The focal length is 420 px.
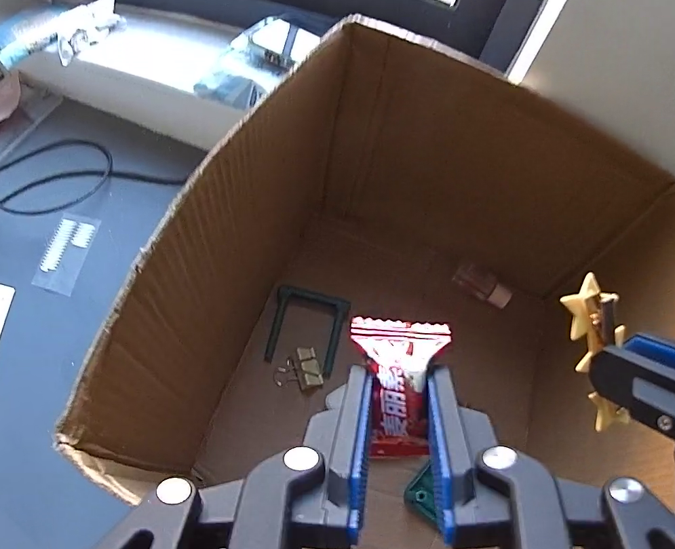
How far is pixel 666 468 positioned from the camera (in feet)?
0.505

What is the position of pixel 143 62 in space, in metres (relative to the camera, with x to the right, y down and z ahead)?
(-0.224, -0.230, 0.385)

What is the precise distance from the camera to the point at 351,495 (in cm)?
7.2

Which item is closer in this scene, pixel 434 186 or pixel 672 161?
pixel 672 161

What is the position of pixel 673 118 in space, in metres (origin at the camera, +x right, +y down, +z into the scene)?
(0.214, -0.104, 0.191)

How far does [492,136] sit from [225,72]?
0.273 meters

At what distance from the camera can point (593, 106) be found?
22.1 cm

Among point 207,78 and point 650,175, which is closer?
point 650,175

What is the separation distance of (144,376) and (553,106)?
0.284 meters

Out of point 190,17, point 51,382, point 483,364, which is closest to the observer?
point 51,382

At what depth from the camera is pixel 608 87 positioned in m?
0.207

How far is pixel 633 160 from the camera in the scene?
223 millimetres

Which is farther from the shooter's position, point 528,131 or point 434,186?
point 434,186

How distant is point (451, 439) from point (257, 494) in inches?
1.69

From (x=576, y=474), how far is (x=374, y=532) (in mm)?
156

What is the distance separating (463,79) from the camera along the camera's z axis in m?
0.253

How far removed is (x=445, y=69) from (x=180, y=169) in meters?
0.284

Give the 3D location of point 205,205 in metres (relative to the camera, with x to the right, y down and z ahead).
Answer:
(-0.059, -0.030, 0.178)

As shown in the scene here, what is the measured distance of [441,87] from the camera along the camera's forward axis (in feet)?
0.872

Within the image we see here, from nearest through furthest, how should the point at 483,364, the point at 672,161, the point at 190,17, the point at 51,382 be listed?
the point at 672,161 < the point at 51,382 < the point at 483,364 < the point at 190,17

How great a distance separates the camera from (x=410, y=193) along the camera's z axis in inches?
13.81

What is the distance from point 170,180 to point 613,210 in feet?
1.327

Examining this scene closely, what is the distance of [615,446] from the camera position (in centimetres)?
20.6
